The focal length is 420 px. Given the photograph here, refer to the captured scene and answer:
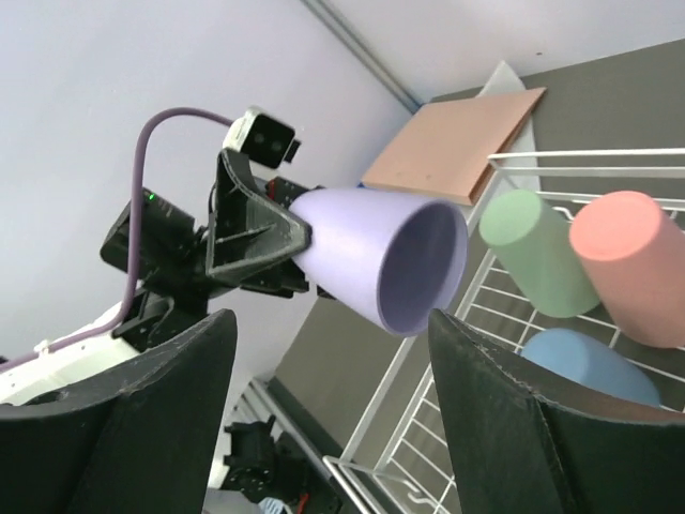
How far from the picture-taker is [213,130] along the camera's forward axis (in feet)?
2.618

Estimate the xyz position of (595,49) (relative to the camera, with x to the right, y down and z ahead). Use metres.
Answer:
(0.381, -0.317, 0.623)

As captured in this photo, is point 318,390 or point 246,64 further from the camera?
point 246,64

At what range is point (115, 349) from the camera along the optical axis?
394 mm

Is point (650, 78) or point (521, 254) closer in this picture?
point (521, 254)

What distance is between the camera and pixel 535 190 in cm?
58.9

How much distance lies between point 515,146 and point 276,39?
504mm

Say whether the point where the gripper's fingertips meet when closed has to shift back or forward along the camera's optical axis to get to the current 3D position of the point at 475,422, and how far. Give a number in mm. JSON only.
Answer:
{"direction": "back", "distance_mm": 50}

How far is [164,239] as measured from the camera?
35.0cm

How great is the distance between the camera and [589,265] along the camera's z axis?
1.015 ft

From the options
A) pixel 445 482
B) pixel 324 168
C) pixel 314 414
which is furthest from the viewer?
pixel 324 168

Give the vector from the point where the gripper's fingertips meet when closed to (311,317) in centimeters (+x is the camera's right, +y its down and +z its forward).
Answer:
(-5.9, 9.7, 71.5)

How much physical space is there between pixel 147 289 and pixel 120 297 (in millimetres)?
461

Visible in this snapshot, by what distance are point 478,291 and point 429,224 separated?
35.5cm

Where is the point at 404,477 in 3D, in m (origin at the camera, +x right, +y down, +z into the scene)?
(0.075, 0.262, 0.505)

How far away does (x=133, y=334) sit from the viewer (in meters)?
0.389

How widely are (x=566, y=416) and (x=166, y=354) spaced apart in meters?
0.083

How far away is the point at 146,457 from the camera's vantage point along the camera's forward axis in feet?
0.253

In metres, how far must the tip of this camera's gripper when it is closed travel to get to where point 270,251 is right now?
0.122

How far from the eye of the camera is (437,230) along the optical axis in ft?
0.792

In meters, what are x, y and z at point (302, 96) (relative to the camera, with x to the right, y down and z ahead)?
(-0.083, -0.340, 0.869)

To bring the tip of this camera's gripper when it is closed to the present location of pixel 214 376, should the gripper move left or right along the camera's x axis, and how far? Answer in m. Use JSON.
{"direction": "left", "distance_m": 0.033}

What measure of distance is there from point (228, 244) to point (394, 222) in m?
0.133

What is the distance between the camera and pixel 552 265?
0.374 meters

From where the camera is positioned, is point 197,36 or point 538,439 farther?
point 197,36

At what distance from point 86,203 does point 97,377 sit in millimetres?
753

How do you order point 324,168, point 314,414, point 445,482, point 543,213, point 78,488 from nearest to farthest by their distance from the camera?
point 78,488 < point 543,213 < point 445,482 < point 314,414 < point 324,168
